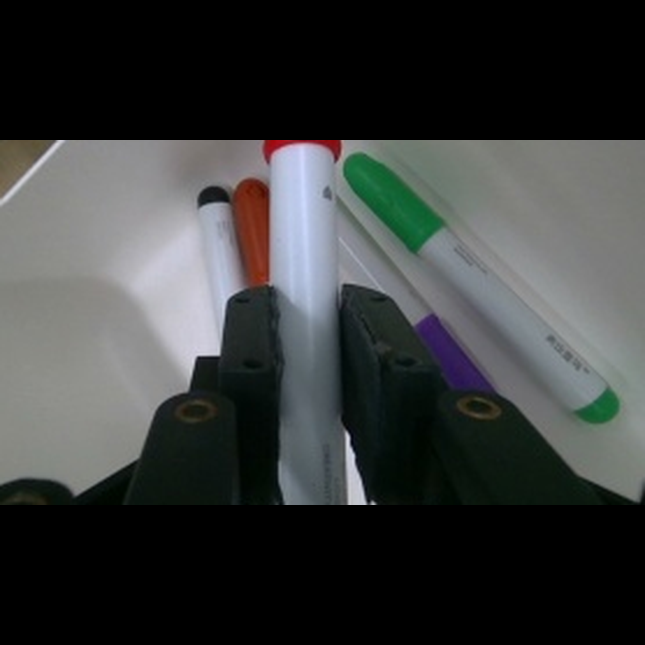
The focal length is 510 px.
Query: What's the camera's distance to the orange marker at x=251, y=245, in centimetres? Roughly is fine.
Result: 20
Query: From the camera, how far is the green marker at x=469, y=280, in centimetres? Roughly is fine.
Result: 19
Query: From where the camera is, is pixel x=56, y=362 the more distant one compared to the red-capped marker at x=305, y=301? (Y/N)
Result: Y.
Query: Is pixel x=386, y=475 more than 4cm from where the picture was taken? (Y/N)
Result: Y.
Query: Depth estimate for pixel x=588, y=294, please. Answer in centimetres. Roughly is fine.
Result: 19
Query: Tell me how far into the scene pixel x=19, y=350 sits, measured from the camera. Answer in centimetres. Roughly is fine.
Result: 17
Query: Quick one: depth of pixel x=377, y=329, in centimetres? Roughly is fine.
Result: 9
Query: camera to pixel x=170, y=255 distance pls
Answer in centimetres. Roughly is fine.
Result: 22
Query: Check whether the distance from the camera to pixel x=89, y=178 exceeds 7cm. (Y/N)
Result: Y.
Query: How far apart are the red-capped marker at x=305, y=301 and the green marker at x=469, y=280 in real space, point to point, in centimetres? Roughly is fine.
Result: 11
